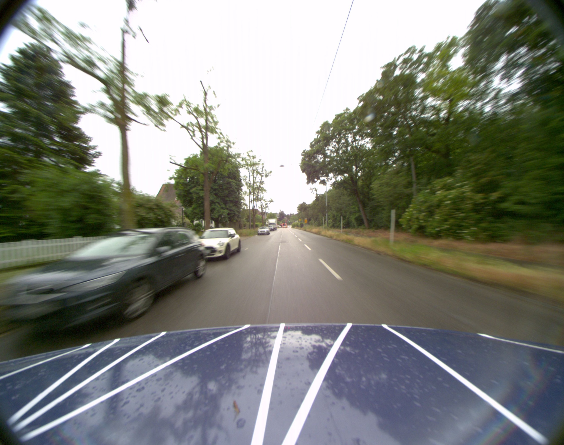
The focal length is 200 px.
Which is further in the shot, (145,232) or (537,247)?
(145,232)

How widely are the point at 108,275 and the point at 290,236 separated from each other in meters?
21.2

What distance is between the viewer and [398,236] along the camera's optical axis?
18.3 m

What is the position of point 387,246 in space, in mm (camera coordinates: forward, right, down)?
(9603, 5084, 1054)

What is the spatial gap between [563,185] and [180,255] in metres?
14.9

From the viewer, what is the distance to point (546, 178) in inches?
346

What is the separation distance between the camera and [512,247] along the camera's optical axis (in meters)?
9.68

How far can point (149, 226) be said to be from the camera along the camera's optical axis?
530 inches

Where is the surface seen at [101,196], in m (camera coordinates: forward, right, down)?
(9.74, -8.91, -1.36)

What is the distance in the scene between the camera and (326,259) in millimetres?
8783

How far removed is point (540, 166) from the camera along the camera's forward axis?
8.92 metres

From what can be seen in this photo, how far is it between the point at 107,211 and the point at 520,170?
22500 mm

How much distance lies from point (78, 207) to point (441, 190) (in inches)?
812

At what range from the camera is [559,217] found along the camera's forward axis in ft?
28.9

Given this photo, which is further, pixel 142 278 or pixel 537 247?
pixel 537 247

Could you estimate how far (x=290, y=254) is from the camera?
10.3m

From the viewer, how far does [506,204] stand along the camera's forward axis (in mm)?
10427

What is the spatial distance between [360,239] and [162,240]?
13979mm

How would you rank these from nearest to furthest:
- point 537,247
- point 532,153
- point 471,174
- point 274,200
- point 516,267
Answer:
point 516,267 → point 537,247 → point 532,153 → point 471,174 → point 274,200

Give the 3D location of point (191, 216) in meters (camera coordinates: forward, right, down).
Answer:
(35.69, -16.44, -1.53)

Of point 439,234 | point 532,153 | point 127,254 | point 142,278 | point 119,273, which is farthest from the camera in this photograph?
point 439,234

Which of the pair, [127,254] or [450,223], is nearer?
[127,254]

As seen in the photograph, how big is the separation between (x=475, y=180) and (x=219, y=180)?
2897 cm
